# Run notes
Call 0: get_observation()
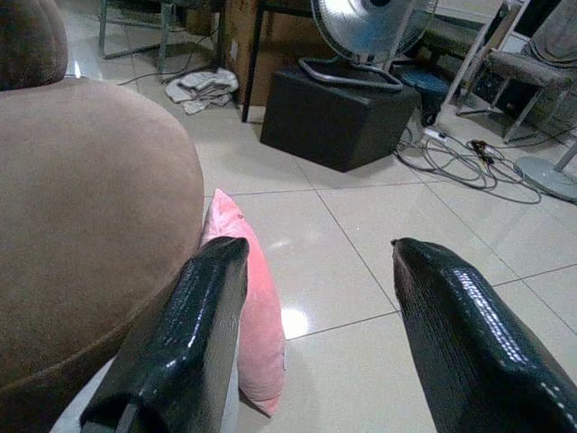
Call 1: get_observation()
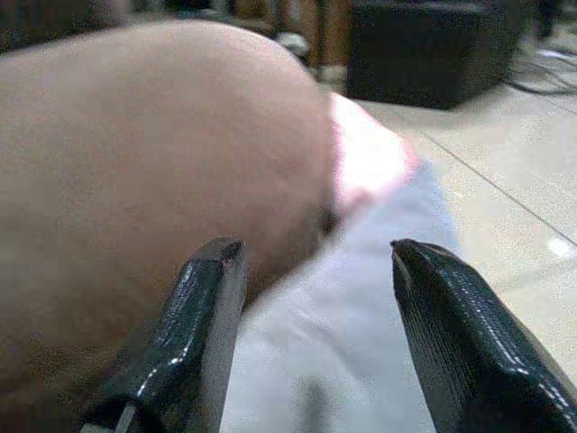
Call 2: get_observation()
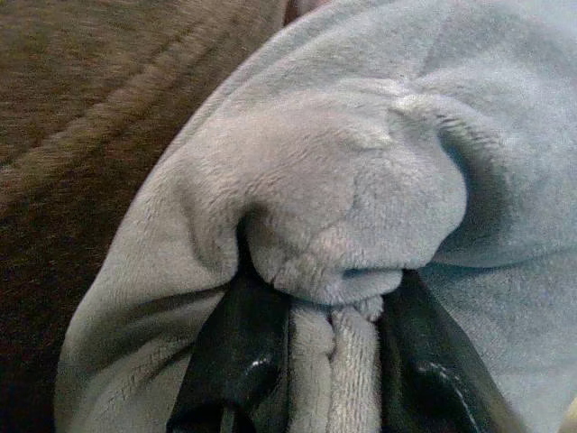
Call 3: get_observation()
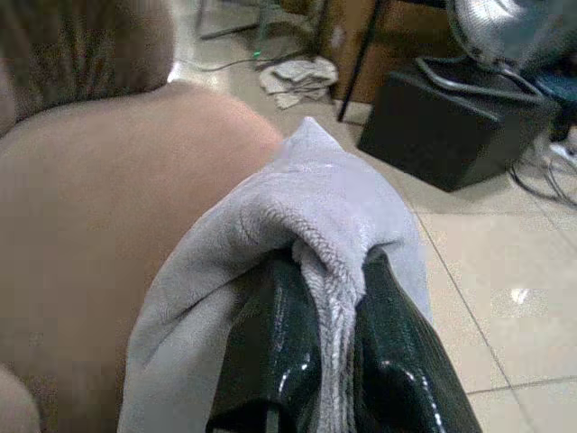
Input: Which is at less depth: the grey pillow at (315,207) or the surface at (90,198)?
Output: Of the grey pillow at (315,207) and the surface at (90,198), the one in front from the camera's view is the grey pillow at (315,207).
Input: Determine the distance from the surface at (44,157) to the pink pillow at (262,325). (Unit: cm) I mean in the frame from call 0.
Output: Taking depth into account, the surface at (44,157) and the pink pillow at (262,325) are 43 centimeters apart.
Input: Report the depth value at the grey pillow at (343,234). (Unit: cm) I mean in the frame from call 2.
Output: The distance from the camera to the grey pillow at (343,234) is 6 centimeters.
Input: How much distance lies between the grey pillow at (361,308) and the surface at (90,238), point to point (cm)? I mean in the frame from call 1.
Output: A straight line from the grey pillow at (361,308) to the surface at (90,238) would be 15 centimeters long.
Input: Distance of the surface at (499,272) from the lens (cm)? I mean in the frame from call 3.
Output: Seen from the camera, the surface at (499,272) lies at a depth of 107 centimeters.
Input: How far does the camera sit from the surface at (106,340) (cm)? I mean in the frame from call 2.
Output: Seen from the camera, the surface at (106,340) lies at a depth of 10 centimeters.
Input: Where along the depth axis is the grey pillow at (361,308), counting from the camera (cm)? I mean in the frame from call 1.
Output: From the lens, the grey pillow at (361,308) is about 19 centimeters away.
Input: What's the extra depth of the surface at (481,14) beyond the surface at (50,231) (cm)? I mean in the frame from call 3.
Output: Along the optical axis, the surface at (481,14) lies beyond the surface at (50,231) by 60 centimeters.
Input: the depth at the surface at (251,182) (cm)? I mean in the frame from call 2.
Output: The surface at (251,182) appears at a camera distance of 6 centimeters.
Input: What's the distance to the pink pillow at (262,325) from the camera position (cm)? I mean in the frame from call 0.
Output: The camera sees the pink pillow at (262,325) at a depth of 64 centimeters.
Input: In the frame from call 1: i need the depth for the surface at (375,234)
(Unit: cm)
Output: The surface at (375,234) lies at roughly 23 centimeters from the camera.
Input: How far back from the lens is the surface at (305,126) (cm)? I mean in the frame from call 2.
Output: The camera depth at the surface at (305,126) is 7 centimeters.
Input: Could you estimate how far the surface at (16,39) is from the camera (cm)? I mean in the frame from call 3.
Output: The estimated depth of the surface at (16,39) from the camera is 54 centimeters.
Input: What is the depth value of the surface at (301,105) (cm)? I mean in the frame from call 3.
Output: The surface at (301,105) appears at a camera distance of 151 centimeters.
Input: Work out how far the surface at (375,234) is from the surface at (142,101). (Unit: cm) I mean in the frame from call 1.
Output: The segment joining the surface at (375,234) and the surface at (142,101) has a length of 21 centimeters.
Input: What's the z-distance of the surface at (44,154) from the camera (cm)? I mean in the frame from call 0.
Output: Seen from the camera, the surface at (44,154) lies at a depth of 56 centimeters.
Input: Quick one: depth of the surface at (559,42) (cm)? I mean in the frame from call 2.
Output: The distance from the camera to the surface at (559,42) is 8 centimeters.
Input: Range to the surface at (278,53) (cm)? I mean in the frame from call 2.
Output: The depth of the surface at (278,53) is 8 centimeters.
